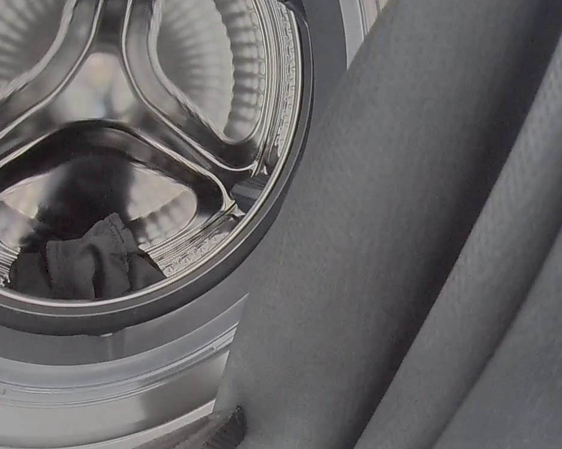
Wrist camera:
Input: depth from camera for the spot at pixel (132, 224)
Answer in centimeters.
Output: 46.4 cm
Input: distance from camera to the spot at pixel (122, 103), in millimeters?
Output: 375 mm
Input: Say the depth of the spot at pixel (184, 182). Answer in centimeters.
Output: 48.3 cm
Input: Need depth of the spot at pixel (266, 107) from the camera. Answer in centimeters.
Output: 50.5 cm
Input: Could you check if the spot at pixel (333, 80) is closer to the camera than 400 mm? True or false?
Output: true
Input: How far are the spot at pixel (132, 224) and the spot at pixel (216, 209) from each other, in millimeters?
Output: 132 mm
